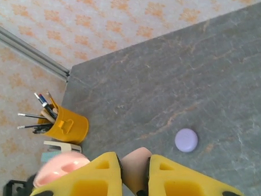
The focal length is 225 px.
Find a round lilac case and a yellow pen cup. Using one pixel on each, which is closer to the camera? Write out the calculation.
Round lilac case: pixel (185, 141), depth ≈ 46.4 cm
Yellow pen cup: pixel (69, 126), depth ≈ 62.2 cm
Depths: 46.4 < 62.2
Closer: round lilac case
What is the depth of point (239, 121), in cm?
44.1
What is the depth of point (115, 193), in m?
0.062
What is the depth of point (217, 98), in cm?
49.1
